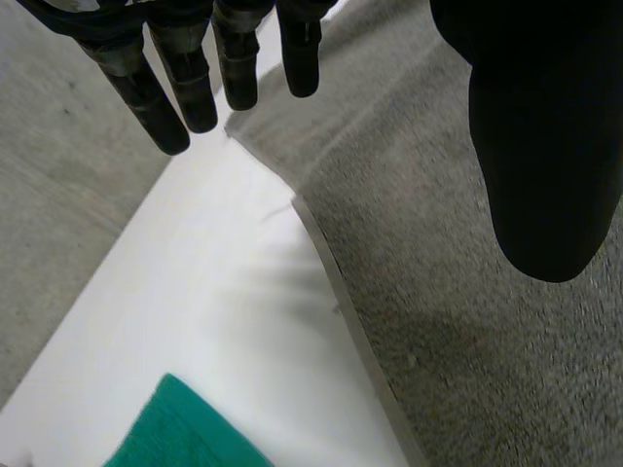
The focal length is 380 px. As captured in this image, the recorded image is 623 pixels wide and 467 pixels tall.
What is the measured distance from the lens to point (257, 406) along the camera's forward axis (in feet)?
0.72

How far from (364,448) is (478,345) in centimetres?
6.7

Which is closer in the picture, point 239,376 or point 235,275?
point 239,376

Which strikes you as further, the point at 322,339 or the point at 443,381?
the point at 322,339

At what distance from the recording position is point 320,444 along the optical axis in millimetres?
181

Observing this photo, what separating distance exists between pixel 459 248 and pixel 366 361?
7.5cm

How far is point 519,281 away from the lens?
0.17 metres

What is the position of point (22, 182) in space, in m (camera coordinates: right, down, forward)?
(-0.370, -0.070, 0.484)

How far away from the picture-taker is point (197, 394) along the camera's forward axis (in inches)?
9.95

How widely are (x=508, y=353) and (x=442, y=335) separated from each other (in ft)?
0.09

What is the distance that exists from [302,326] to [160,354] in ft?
0.50

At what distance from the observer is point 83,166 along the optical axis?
535 mm

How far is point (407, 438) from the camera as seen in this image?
158 millimetres

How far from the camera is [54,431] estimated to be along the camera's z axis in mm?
351

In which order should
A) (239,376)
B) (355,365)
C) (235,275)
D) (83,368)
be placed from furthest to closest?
(83,368) → (235,275) → (239,376) → (355,365)

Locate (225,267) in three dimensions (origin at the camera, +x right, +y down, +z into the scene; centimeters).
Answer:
(-7.5, 2.6, 32.9)

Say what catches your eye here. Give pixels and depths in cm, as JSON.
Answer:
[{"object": "green cloth", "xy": [175, 428], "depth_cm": 24.2}]

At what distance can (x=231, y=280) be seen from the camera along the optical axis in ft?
1.02
